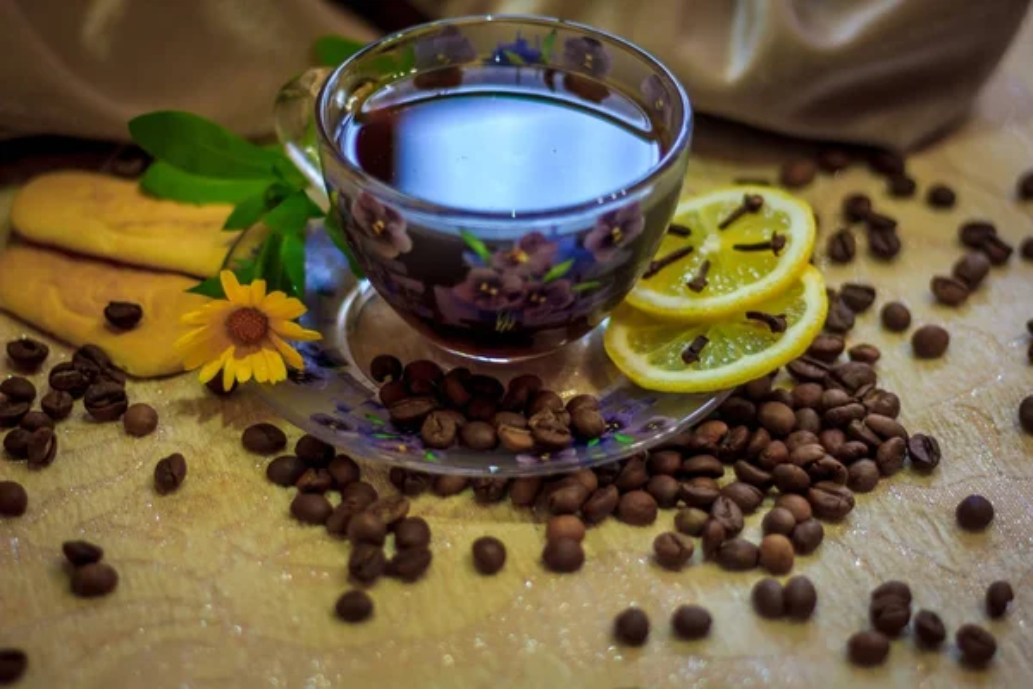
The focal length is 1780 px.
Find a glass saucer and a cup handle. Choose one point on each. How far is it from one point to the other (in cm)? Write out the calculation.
Glass saucer: pixel (381, 331), depth ≈ 49.2 cm
Cup handle: pixel (302, 121), depth ≈ 49.4 cm
Difference across the image ≈ 6.2 cm
Depth difference = 49.4 - 49.2 = 0.2 cm
Straight-line distance = √(difference across the image² + depth difference²) = √(6.2² + 0.2²) = 6.2 cm
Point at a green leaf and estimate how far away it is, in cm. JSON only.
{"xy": [202, 147], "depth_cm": 50.3}
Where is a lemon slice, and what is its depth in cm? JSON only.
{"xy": [722, 341], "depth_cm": 47.2}
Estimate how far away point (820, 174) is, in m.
0.58
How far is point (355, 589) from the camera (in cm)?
43.0
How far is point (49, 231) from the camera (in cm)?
51.4
